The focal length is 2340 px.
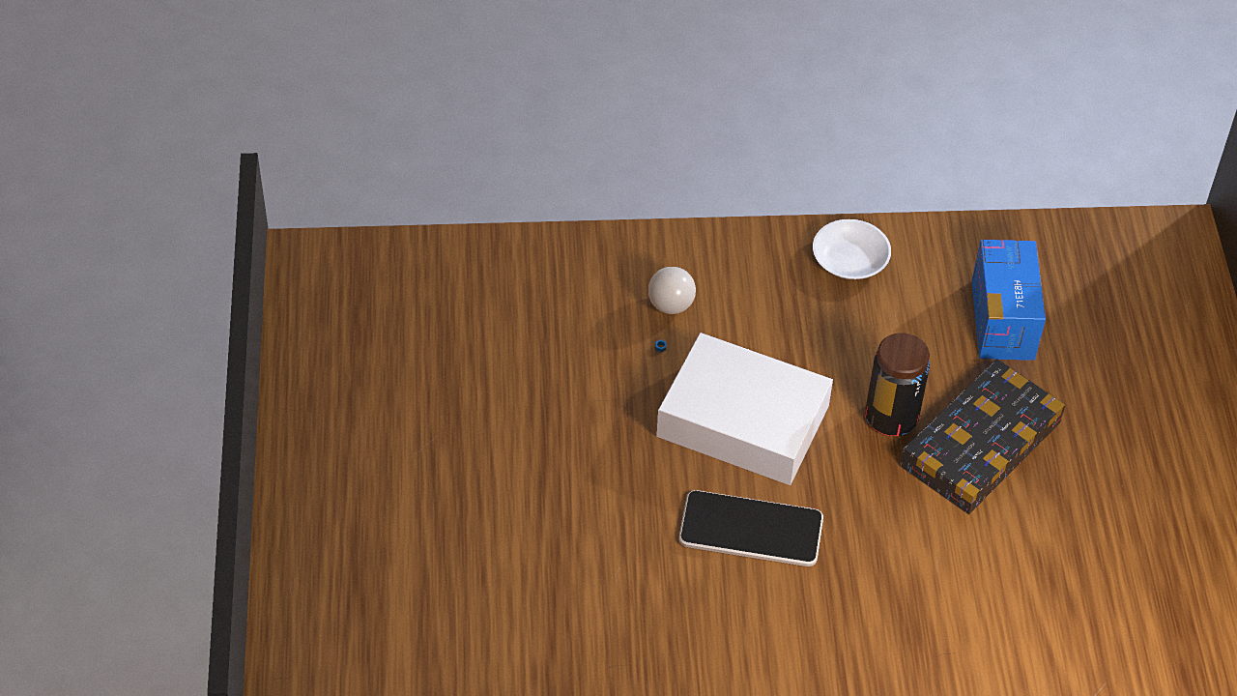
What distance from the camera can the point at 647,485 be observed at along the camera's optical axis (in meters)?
2.647

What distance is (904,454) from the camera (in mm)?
2651

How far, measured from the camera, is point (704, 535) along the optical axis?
2598 mm

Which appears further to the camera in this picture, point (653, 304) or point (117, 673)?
point (117, 673)

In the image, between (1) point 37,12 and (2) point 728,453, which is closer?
(2) point 728,453

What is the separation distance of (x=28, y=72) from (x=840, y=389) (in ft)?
6.818

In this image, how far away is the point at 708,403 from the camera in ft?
8.715

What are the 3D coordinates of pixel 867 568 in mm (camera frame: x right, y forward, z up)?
(275, 2584, -244)

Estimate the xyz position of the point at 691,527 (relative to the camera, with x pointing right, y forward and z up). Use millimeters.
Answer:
(81, 2604, -199)

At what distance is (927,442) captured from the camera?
2649 millimetres

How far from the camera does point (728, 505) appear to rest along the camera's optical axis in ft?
8.607

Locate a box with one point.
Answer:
[1008, 300]

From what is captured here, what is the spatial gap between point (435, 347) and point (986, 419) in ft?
2.126

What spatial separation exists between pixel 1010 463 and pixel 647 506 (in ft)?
1.354

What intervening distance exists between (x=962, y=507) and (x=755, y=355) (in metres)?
0.294

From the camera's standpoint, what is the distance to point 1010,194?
4.110 m

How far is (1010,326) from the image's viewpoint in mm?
2723

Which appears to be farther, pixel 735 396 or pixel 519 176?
pixel 519 176
